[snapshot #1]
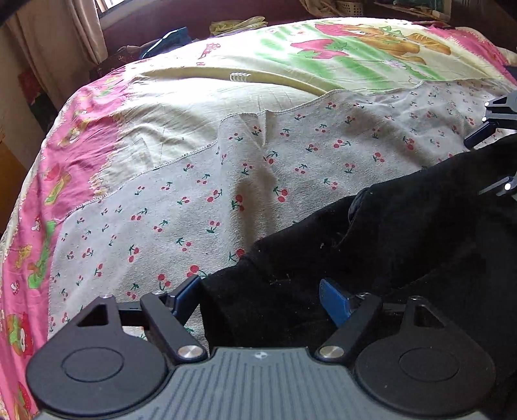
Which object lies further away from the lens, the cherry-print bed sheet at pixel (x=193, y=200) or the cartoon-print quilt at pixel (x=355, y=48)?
the cartoon-print quilt

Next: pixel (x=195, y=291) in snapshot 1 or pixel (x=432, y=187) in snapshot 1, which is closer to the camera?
pixel (x=195, y=291) in snapshot 1

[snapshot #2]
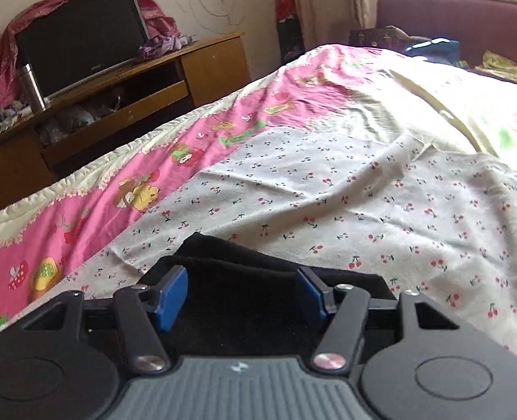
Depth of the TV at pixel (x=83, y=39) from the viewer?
around 106.9 centimetres

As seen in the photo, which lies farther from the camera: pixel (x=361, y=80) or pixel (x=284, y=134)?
pixel (x=361, y=80)

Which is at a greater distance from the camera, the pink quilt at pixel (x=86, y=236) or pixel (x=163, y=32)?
pixel (x=163, y=32)

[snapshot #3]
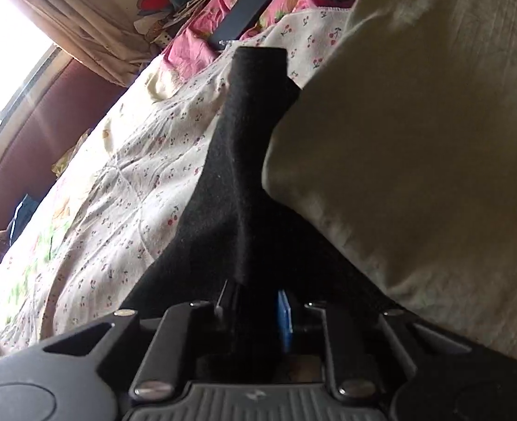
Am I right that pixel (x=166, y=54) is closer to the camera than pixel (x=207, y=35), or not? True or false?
false

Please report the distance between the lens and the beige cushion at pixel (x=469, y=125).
around 11.0 centimetres

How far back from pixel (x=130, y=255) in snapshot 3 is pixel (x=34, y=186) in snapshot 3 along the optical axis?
around 148.6 centimetres

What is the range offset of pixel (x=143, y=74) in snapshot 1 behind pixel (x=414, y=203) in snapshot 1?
around 32.8 centimetres

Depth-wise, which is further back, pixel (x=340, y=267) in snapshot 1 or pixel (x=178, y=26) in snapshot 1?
pixel (x=178, y=26) in snapshot 1

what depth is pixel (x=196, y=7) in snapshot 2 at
around 155.4 centimetres

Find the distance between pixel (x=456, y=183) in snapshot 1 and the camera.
around 15.3 centimetres

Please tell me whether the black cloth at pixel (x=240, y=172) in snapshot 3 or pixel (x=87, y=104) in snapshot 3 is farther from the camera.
pixel (x=87, y=104) in snapshot 3

